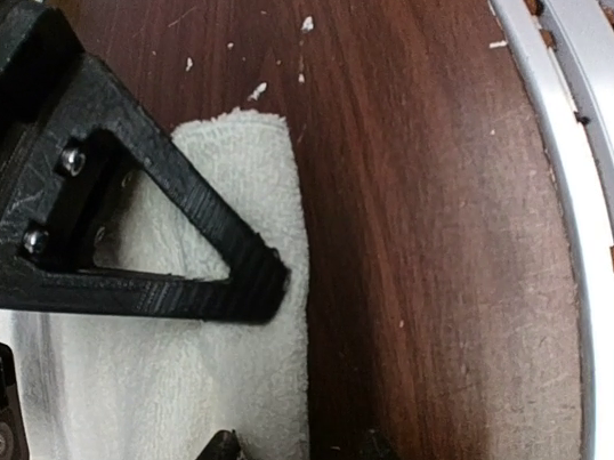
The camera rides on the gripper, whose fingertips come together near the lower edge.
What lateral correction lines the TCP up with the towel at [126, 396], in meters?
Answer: 0.060 m left
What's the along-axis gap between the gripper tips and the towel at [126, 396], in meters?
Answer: 0.023 m
